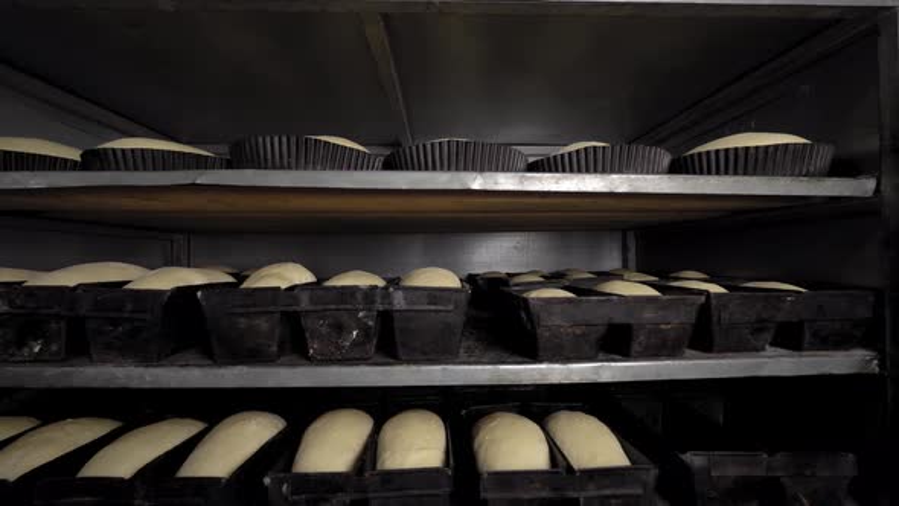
Guess how far the baking tin near column 759, row 160 is from the lens.
63.4 centimeters
For this image, is the pale unbaked dough near column 750, row 140 less than 40 centimeters away from the camera? Answer yes or no.
no
Need to know the nearer one: pixel column 782, row 98 or pixel column 148, row 366.
pixel column 148, row 366
How much distance separates the camera from the raw dough loaf near column 139, row 448?
61.8 centimeters
From this vantage point, how far off is pixel column 814, row 325?
62.3 centimeters
Determine whether pixel column 605, row 305 is positioned at a distance of less than 100 centimeters from the camera. Answer yes or no.
yes
